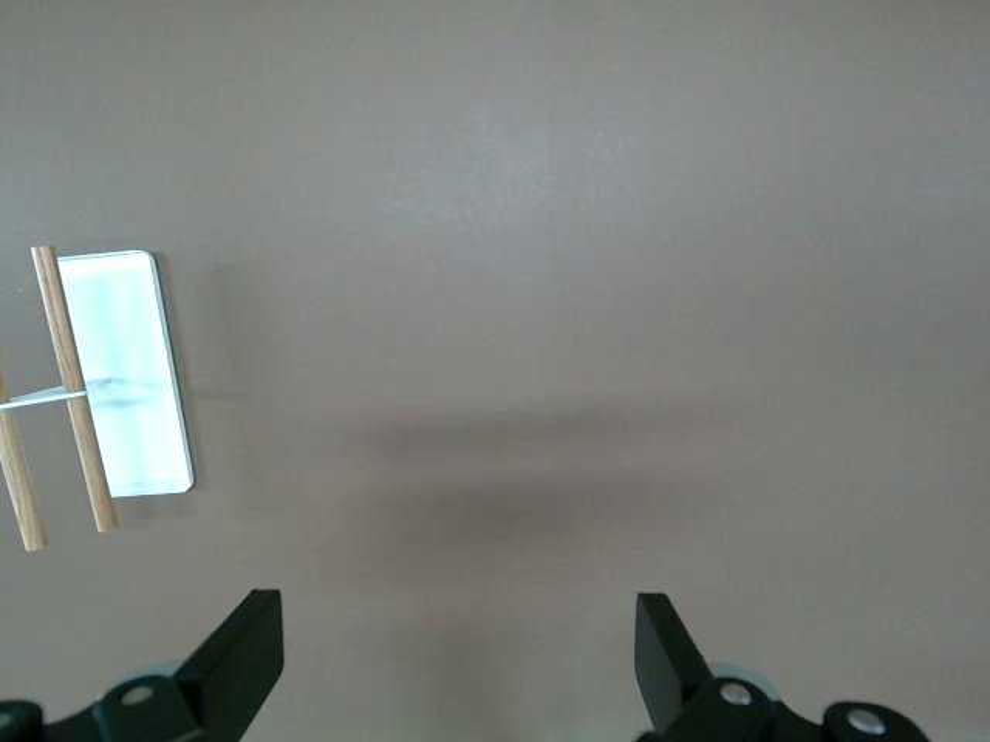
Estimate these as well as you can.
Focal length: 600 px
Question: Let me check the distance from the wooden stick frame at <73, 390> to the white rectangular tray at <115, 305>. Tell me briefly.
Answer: The wooden stick frame at <73, 390> and the white rectangular tray at <115, 305> are 0.115 metres apart.

